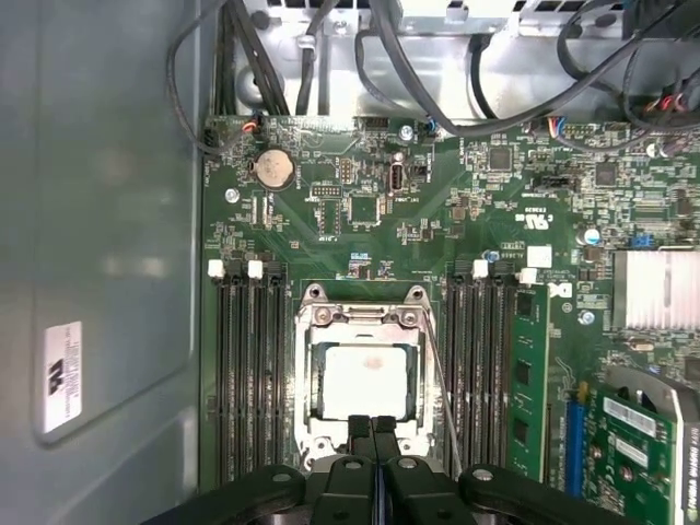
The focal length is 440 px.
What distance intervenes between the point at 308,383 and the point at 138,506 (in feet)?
0.305

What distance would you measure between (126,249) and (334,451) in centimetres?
14.6

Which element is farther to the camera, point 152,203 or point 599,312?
point 599,312

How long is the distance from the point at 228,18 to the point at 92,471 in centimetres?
23.5

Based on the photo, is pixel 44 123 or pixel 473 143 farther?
pixel 473 143

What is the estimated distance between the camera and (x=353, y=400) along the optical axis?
22.9 centimetres

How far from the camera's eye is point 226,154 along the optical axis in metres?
0.237

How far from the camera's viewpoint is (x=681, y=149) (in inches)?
9.22

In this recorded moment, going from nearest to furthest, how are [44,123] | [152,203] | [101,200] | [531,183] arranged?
[44,123], [101,200], [152,203], [531,183]

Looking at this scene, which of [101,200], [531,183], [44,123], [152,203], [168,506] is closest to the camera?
[44,123]

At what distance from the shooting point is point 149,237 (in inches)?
7.21

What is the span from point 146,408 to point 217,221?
4.04 inches

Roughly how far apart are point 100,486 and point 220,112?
0.193 meters

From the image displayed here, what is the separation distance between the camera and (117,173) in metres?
0.158

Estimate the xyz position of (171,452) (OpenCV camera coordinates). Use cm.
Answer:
(-8.7, 9.1, 21.2)

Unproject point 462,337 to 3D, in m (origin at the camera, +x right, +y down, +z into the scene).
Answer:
(0.062, 0.038, 0.234)

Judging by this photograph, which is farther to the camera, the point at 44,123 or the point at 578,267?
the point at 578,267

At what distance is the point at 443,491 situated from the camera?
101 millimetres

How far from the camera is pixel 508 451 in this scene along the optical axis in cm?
22.9

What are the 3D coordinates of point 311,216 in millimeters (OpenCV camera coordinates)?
(-20, -28, 237)

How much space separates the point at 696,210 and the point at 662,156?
0.035 m

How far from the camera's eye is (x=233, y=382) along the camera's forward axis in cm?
23.6

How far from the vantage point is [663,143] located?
0.234 meters
